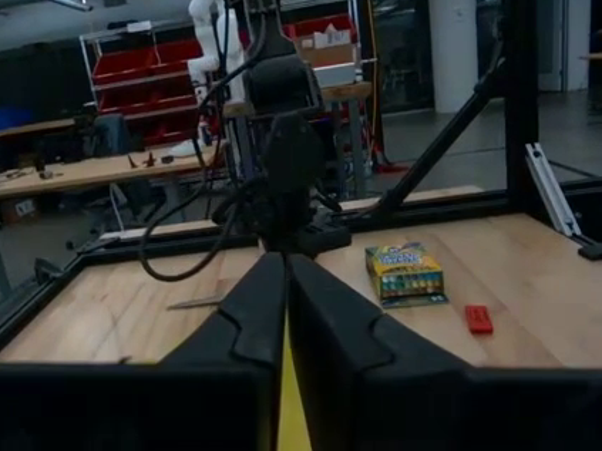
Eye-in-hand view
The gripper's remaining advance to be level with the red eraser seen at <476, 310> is 30.8 centimetres.
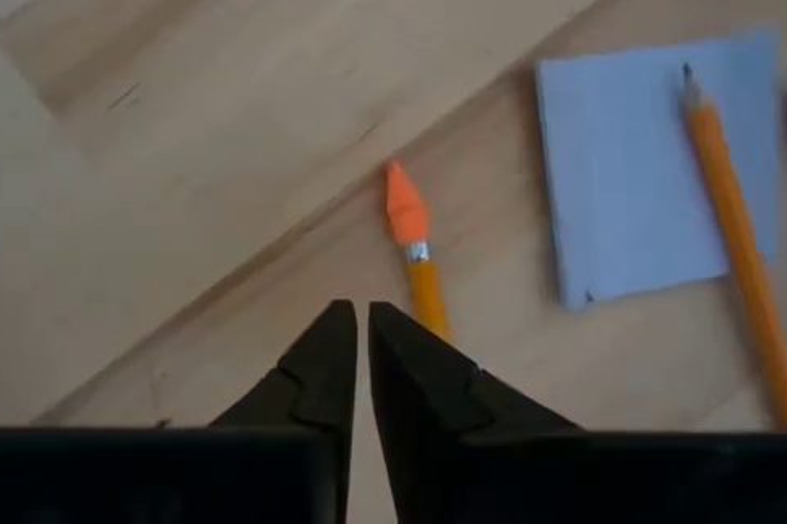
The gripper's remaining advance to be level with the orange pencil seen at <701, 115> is 6.9 centimetres.
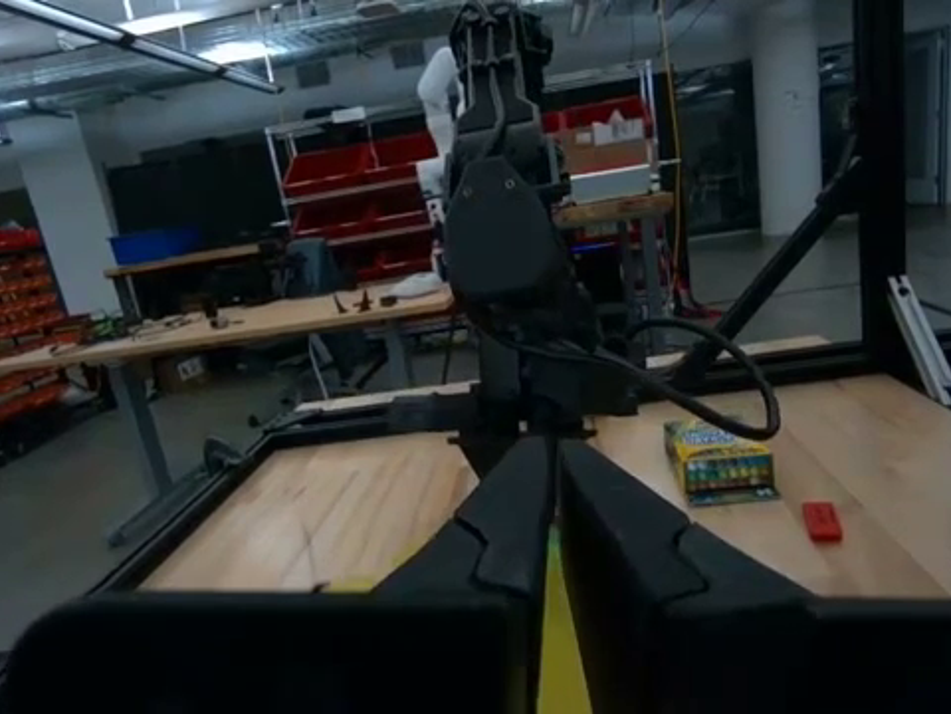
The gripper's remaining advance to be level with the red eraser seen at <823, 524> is 29.0 centimetres.
